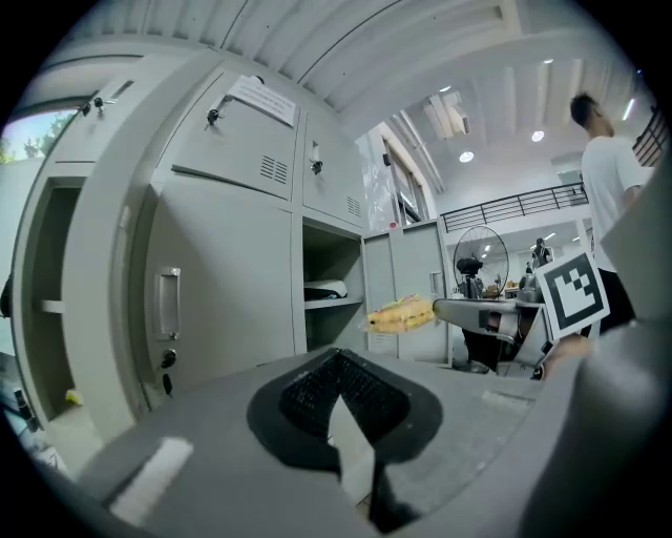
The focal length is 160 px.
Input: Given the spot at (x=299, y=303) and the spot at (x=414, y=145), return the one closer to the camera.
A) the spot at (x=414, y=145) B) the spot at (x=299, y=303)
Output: B
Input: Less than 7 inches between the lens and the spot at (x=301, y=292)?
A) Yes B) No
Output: B
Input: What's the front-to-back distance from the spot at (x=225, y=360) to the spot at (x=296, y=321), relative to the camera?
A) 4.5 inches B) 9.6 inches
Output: A
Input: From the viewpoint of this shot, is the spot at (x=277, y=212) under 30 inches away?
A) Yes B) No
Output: A
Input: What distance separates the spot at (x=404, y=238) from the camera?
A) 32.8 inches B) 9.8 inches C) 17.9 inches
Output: C
